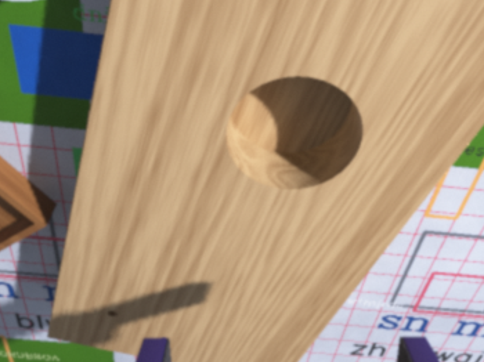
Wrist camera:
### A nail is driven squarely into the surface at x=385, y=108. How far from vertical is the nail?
0°

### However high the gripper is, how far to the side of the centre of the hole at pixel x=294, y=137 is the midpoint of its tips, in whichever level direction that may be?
39 millimeters

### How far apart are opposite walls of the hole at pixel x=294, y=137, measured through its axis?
45 millimeters

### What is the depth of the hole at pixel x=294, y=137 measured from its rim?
23 millimeters

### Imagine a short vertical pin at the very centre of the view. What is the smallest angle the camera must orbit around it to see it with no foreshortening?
51°

